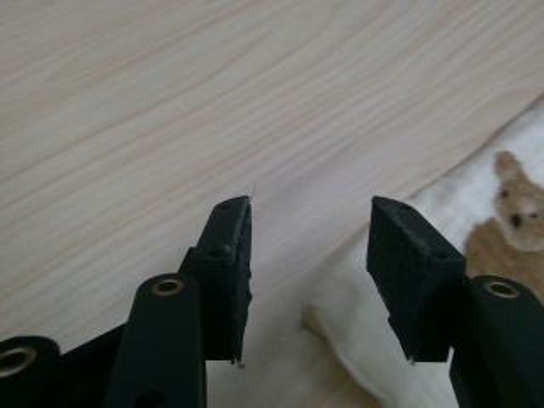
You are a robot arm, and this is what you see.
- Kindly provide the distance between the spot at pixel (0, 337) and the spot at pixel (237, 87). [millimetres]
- ~144 millimetres
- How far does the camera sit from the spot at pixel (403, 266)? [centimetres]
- About 8 centimetres from the camera.
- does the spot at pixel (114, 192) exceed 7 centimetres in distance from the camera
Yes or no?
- yes
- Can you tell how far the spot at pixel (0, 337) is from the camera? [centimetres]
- About 13 centimetres from the camera.
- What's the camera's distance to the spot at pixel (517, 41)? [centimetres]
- 19 centimetres, roughly.
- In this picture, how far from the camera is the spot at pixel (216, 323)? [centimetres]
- 8 centimetres from the camera.
